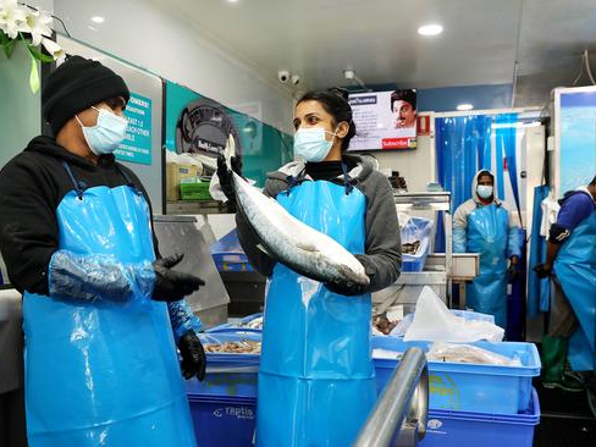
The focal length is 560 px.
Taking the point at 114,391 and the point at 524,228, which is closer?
the point at 114,391

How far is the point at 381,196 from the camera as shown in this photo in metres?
1.77

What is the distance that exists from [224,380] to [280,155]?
16.6 feet

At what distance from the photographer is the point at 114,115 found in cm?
146

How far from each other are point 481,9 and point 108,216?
410 cm

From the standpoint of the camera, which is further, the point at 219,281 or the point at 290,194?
the point at 219,281

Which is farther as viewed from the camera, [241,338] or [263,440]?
[241,338]

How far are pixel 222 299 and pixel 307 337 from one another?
4.11 ft

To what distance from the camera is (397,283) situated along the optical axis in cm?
300

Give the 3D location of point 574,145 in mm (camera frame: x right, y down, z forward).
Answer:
(2570, -721, 5290)

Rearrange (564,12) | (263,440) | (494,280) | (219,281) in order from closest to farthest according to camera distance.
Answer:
(263,440)
(219,281)
(564,12)
(494,280)

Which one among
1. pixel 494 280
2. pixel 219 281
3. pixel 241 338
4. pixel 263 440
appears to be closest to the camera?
pixel 263 440

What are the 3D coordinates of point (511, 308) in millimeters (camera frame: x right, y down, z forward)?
(2458, 980, 6549)

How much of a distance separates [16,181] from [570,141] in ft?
17.0

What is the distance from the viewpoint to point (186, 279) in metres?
1.30

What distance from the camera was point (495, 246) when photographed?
610 cm

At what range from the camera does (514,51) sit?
227 inches

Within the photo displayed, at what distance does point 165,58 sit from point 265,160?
204 cm

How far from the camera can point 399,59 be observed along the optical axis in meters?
6.09

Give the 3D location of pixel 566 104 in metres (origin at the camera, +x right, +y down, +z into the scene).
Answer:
(2.49, -1.11, 5.29)

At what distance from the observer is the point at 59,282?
3.94ft

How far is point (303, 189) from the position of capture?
178 centimetres

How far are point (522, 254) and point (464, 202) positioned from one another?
905 millimetres
